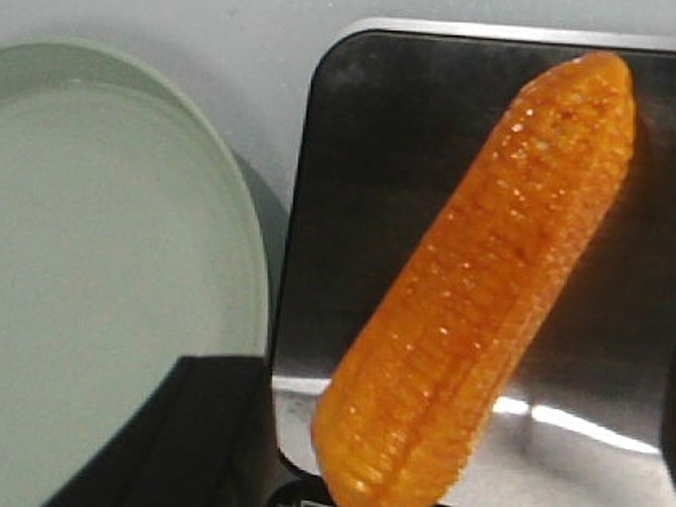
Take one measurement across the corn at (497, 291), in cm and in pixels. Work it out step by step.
Physical span ≈ 3.7 cm
Edges: (417, 247), (543, 317)
Span in the image = sqrt((543 - 417)^2 + (317 - 247)^2) = 144 px
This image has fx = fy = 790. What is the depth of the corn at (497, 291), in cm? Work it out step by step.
Depth = focal length * physical span / span in the image = 790 * 3.7 / 144 = 20.3 cm
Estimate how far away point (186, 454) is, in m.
0.09
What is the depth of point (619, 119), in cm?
19.8
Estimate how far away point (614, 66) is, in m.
0.20
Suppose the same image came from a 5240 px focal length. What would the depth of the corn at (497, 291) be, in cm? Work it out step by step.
Depth = focal length * physical span / span in the image = 5240 * 3.7 / 144 = 134.6 cm
